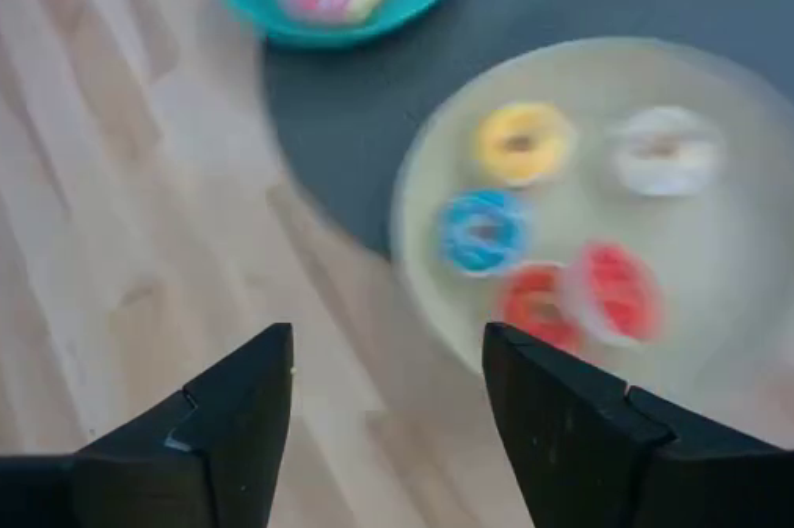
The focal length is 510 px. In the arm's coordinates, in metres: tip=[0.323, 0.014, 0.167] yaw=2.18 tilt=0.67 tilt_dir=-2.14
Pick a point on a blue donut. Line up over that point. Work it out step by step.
Blue donut: pixel (484, 227)
Going straight down, the gripper lands at: (470, 381)
Gap right in the picture ≈ 0.013 m
Gap up in the picture ≈ 0.078 m
Picture right, in the arm's axes = (cos(yaw), sin(yaw)) = (cos(2.18), sin(2.18)) = (-0.572, 0.820)
Picture up, in the arm's axes = (-sin(yaw), cos(yaw)) = (-0.820, -0.572)
Move = gap right · picture right + gap up · picture up = 0.013 · (-0.572, 0.820) + 0.078 · (-0.820, -0.572) = (-0.071, -0.034) m
Target = tip + move = (0.323, 0.014) + (-0.071, -0.034) = (0.252, -0.020) m
Distance to move = √((-0.071)² + (-0.034)²) = 0.079 m
Lined up before the move (within 0.02 m)? 0.079 ≥ 0.02, so no
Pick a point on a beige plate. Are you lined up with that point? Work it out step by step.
Beige plate: pixel (717, 240)
Going straight down, the gripper lands at: (470, 381)
Gap right in the picture ≈ 0.126 m
Gap up in the picture ≈ 0.067 m
Picture right, in the arm's axes = (cos(yaw), sin(yaw)) = (cos(2.18), sin(2.18)) = (-0.572, 0.820)
Picture up, in the arm's axes = (-sin(yaw), cos(yaw)) = (-0.820, -0.572)
Move = gap right · picture right + gap up · picture up = 0.126 · (-0.572, 0.820) + 0.067 · (-0.820, -0.572) = (-0.127, 0.065) m
Target = tip + move = (0.323, 0.014) + (-0.127, 0.065) = (0.196, 0.079) m
Distance to move = √((-0.127)² + 0.065²) = 0.143 m
Lined up (within 0.02 m)? 0.143 ≥ 0.02, so no
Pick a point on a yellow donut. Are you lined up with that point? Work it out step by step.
Yellow donut: pixel (521, 138)
Going straight down, the gripper lands at: (470, 381)
Gap right in the picture ≈ 0.036 m
Gap up in the picture ≈ 0.127 m
Picture right, in the arm's axes = (cos(yaw), sin(yaw)) = (cos(2.18), sin(2.18)) = (-0.572, 0.820)
Picture up, in the arm's axes = (-sin(yaw), cos(yaw)) = (-0.820, -0.572)
Move = gap right · picture right + gap up · picture up = 0.036 · (-0.572, 0.820) + 0.127 · (-0.820, -0.572) = (-0.125, -0.043) m
Target = tip + move = (0.323, 0.014) + (-0.125, -0.043) = (0.198, -0.029) m
Distance to move = √((-0.125)² + (-0.043)²) = 0.132 m
Lined up (within 0.02 m)? 0.132 ≥ 0.02, so no
